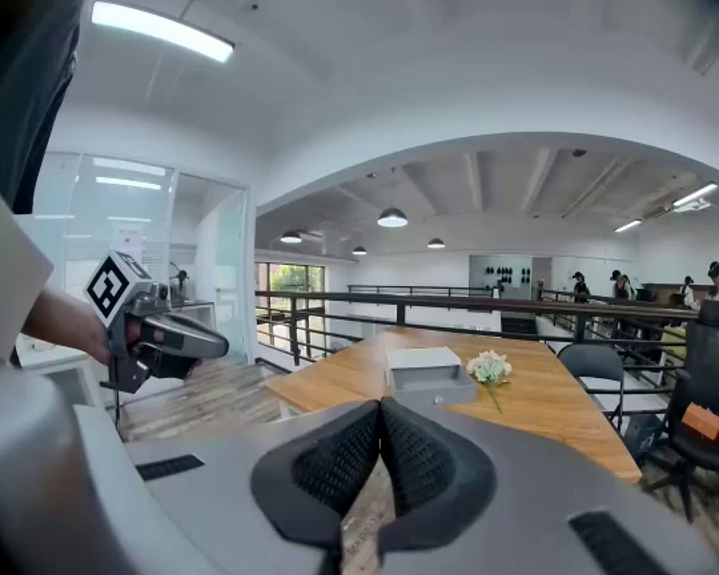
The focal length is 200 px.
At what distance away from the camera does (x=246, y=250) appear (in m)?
2.610

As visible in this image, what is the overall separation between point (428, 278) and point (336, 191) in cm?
391.1

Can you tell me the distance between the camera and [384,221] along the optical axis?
3465 mm

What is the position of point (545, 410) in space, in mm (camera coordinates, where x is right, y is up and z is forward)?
(521, -348, 371)

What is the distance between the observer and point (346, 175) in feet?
6.461

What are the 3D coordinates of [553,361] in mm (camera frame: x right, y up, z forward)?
(896, -338, 654)

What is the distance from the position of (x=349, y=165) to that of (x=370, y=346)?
5.651 ft

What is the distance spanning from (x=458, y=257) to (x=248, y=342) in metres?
6.033

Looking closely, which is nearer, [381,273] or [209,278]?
[209,278]

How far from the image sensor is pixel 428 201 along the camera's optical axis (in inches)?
203.37

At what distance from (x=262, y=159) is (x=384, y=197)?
10.845 feet

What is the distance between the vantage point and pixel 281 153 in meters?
2.542

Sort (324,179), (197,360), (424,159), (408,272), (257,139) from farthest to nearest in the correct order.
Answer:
(408,272) → (257,139) → (324,179) → (424,159) → (197,360)

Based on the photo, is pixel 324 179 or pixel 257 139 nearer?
pixel 324 179

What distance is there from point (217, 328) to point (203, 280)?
3.428 ft

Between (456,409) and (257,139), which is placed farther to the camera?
(257,139)

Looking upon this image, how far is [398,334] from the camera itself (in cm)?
123.3

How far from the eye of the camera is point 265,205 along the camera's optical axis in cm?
271.8

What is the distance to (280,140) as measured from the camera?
8.457 ft

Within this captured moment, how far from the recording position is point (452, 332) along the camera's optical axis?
4.282 ft

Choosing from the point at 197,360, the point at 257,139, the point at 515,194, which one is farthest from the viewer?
the point at 515,194

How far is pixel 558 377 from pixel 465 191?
5478 millimetres

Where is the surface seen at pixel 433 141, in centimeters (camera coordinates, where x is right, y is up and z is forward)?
(56.8, 119.1, 136.9)
